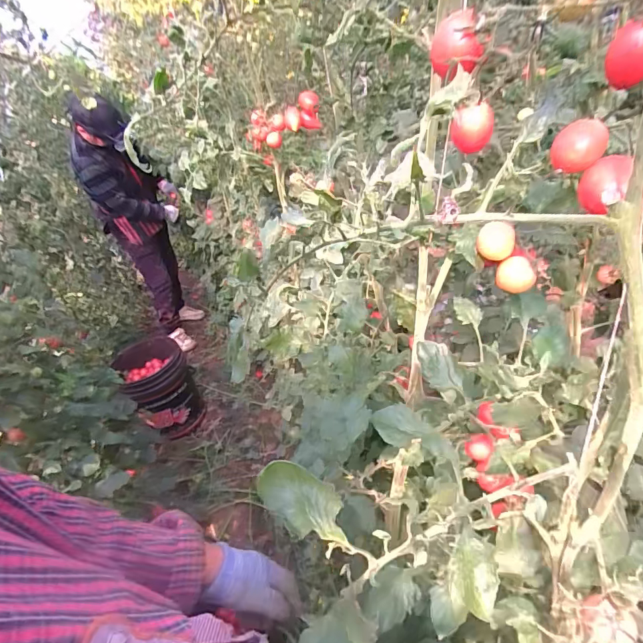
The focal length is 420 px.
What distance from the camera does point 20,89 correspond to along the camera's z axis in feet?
7.18

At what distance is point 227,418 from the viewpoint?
6.445 ft

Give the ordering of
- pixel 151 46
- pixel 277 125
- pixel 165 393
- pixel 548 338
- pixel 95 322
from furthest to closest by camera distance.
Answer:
pixel 95 322 → pixel 165 393 → pixel 151 46 → pixel 277 125 → pixel 548 338

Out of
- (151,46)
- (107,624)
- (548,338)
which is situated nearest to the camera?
(107,624)

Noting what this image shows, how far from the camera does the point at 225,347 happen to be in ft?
7.91

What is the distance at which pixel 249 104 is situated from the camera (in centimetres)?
110.4

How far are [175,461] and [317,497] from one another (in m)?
1.68

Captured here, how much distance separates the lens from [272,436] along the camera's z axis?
1805 mm

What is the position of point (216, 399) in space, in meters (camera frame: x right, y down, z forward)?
(-0.522, 0.386, 2.074)

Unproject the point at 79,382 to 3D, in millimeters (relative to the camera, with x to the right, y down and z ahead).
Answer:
(-655, 165, 1128)

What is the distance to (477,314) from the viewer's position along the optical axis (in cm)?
44.4

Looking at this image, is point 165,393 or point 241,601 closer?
point 241,601

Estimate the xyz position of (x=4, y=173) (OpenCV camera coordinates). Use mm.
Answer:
(-1106, -515, 1455)

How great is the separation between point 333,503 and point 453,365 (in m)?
0.23

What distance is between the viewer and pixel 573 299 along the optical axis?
69.8cm

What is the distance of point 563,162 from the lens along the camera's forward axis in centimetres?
22.8

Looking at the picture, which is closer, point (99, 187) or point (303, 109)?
point (303, 109)

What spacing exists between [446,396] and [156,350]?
1.69m

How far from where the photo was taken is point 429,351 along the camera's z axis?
1.417 feet

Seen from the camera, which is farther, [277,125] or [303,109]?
[277,125]

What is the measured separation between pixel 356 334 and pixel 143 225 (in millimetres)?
1865

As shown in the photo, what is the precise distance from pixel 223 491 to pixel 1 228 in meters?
1.29

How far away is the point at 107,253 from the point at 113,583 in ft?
8.31
